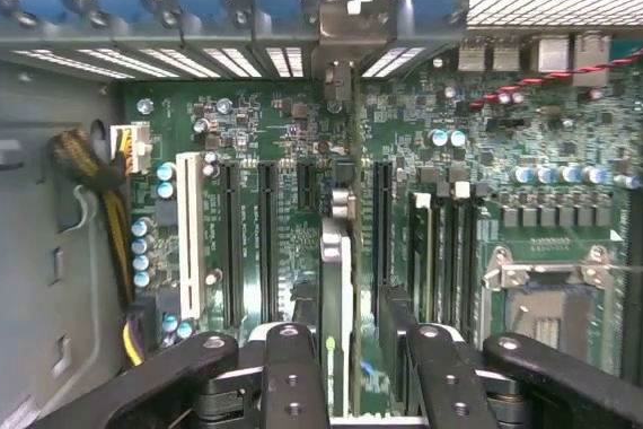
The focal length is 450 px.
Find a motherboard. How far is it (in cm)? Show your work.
Position in the image: (494, 186)
Endpoints: (133, 260), (631, 211)
Size in the image = √((631 - 133)² + (260 - 211)²) = 500 px
Real size ≈ 27.4 cm
Depth = focal length × real size / size in the image = 450 × 27.4 / 500 = 24.7 cm
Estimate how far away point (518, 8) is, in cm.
17.1
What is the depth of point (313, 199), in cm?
23.7
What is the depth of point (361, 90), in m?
0.237
